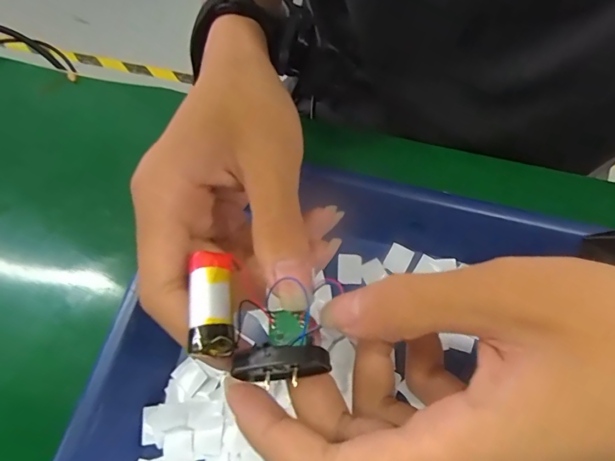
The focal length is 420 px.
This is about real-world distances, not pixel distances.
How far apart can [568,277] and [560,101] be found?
162 millimetres

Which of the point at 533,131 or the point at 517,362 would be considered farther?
the point at 533,131

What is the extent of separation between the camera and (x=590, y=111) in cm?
23.5

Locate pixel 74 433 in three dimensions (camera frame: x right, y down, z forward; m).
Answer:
(-0.117, 0.103, 0.223)

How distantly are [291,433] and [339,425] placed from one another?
21mm

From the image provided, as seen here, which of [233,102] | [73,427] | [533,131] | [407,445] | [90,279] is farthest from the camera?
[90,279]

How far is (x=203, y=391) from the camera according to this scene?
9.83 inches

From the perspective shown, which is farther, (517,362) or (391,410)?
(391,410)

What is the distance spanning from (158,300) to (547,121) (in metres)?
0.24

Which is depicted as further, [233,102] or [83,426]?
[83,426]

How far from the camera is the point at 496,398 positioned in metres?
0.10

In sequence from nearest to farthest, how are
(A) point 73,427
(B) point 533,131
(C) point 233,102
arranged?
1. (C) point 233,102
2. (A) point 73,427
3. (B) point 533,131

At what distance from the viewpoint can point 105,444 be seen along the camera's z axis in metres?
0.23

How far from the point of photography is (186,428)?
24.3 centimetres

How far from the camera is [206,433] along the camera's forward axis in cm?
23.9

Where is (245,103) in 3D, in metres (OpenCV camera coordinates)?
(-0.025, -0.052, 0.176)

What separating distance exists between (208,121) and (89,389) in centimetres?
15.9

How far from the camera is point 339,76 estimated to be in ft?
0.80

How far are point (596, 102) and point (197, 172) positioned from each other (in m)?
0.22

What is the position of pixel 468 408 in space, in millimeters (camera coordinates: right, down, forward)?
(41, 45, 105)

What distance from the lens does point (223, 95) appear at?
0.17m

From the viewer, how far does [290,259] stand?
0.15m

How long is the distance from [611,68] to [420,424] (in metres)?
0.21
